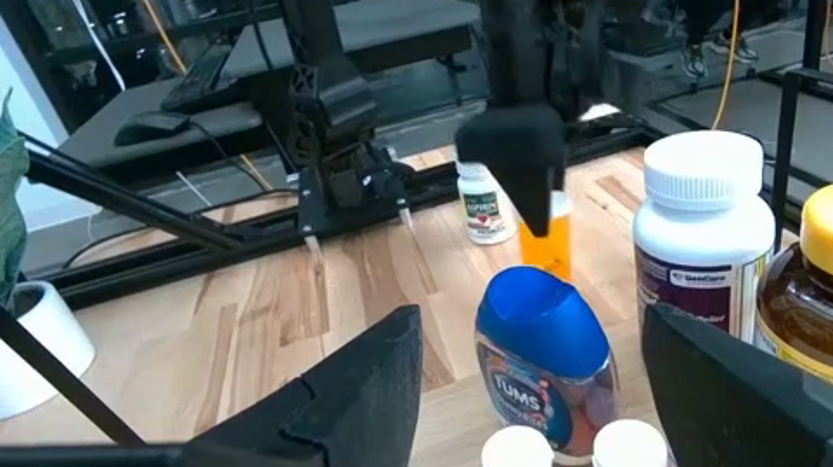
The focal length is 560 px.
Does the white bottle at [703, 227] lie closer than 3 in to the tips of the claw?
No
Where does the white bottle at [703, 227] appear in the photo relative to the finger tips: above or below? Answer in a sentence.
In the photo, the white bottle at [703, 227] is above the finger tips.
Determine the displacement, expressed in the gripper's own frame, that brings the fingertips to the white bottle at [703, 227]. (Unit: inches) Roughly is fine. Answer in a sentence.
Using the gripper's own axes, the move from the fingertips to the white bottle at [703, 227] is 3 in right, 1 in down and 5 in forward.
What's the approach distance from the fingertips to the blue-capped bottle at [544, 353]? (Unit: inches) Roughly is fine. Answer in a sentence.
The forward distance from the fingertips along the approach axis to the blue-capped bottle at [544, 353] is 4 in.
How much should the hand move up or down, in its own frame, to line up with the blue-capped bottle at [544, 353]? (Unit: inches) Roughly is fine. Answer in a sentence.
The up/down move of the end effector in its own frame that lines it up with the blue-capped bottle at [544, 353] is 3 in down.
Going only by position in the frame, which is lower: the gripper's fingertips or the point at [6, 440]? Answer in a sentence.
The point at [6, 440] is lower in the frame.
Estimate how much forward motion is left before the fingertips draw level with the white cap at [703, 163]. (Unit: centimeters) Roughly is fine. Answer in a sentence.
Only counting the approach direction, the white cap at [703, 163] is forward of the fingertip plane by 14 cm.
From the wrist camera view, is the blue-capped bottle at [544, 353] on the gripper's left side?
No
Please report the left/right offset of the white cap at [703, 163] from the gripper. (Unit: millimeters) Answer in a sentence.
The sideways correction needed to align the end effector with the white cap at [703, 163] is 81 mm right.
